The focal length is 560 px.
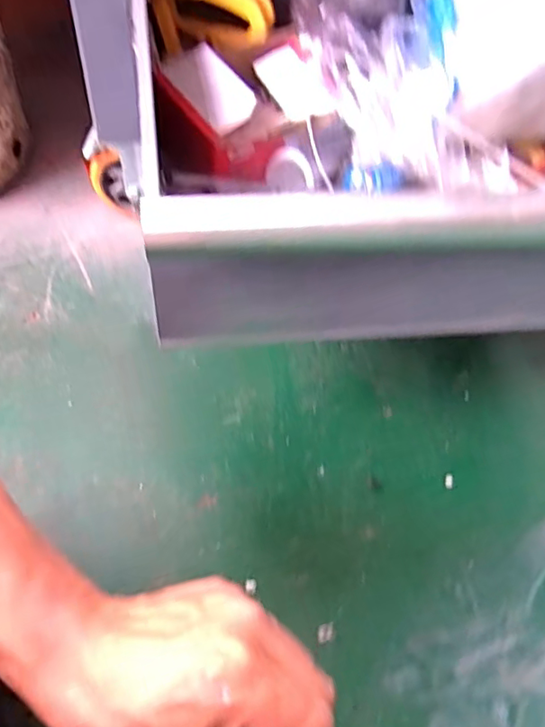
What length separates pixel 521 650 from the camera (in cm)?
56.1

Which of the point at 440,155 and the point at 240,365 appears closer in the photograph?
the point at 440,155

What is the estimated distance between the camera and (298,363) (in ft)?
2.329

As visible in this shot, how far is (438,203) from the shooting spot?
14.43 inches

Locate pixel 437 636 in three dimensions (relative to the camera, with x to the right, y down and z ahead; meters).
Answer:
(0.169, 0.289, 0.559)

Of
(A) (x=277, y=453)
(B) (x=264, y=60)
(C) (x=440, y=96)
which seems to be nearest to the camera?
(C) (x=440, y=96)

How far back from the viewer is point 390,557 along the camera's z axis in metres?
0.597

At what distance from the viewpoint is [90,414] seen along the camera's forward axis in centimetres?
64.7

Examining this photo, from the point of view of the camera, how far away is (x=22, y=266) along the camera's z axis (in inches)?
29.88

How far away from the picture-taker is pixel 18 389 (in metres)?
0.650

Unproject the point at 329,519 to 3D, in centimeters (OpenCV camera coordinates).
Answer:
(6.1, 18.1, 61.3)

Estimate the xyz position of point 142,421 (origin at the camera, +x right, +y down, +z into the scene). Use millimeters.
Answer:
(-158, 75, 653)

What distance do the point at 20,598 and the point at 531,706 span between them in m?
0.543

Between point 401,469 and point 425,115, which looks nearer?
point 425,115

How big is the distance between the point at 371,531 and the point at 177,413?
264 millimetres

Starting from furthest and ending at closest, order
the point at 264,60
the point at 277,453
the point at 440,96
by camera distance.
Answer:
the point at 277,453, the point at 264,60, the point at 440,96

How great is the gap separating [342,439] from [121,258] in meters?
0.389

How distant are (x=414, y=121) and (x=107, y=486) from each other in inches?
18.76

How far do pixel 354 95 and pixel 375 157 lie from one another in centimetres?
5.5

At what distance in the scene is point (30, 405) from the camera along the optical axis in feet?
2.108

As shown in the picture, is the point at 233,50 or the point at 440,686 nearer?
the point at 440,686

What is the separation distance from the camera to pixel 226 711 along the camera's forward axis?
0.607ft

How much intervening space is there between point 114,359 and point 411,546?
414 mm
